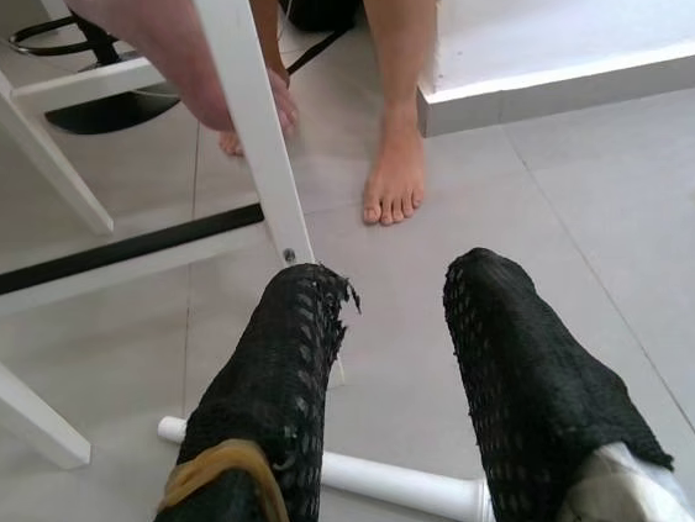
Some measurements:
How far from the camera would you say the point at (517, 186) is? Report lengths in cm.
86.1

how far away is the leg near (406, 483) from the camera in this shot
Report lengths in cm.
53.2

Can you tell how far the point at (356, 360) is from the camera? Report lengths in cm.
67.2

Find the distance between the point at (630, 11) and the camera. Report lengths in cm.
86.8

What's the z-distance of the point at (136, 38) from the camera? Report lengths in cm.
40.0

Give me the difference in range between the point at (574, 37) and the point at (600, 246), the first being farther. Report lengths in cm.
12.3

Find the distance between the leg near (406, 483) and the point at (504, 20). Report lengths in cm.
75.0

